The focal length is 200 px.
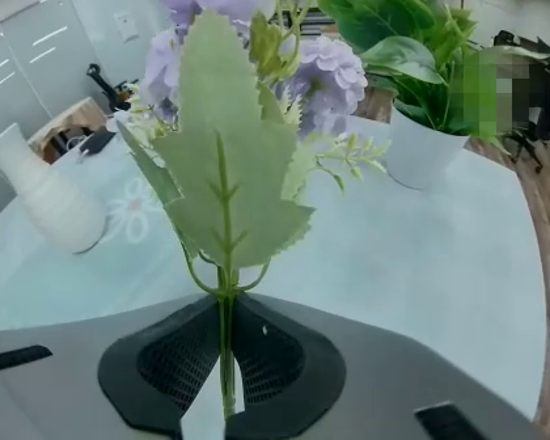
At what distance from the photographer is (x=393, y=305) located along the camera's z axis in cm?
17.8

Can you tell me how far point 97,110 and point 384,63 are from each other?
2695 mm

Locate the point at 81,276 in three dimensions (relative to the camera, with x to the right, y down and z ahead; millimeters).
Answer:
(-275, 94, 201)

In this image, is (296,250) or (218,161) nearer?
(218,161)

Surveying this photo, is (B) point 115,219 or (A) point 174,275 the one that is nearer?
(A) point 174,275

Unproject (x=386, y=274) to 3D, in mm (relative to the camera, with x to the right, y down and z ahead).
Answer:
(114, 55, 196)

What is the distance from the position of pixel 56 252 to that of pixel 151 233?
21.9cm

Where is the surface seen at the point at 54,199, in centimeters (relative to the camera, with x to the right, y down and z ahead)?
(-27.8, -1.9, 15.5)

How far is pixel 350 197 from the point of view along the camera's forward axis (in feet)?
0.825

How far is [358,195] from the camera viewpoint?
25.2 centimetres

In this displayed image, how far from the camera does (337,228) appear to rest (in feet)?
0.757

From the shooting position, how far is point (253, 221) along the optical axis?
0.088m

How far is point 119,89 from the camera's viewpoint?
7.101ft

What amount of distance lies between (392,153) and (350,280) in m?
0.176

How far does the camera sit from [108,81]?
6.462 feet

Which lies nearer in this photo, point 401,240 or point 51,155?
point 401,240

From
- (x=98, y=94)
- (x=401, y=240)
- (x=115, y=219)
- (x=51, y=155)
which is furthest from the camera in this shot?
(x=98, y=94)

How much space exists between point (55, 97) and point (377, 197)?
3.796m

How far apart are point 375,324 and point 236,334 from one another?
138 mm

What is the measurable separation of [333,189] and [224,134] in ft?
0.698

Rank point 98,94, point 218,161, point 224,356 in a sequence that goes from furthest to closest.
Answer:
1. point 98,94
2. point 224,356
3. point 218,161

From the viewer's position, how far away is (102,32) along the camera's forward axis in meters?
1.477

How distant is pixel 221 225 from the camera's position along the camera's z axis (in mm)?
86
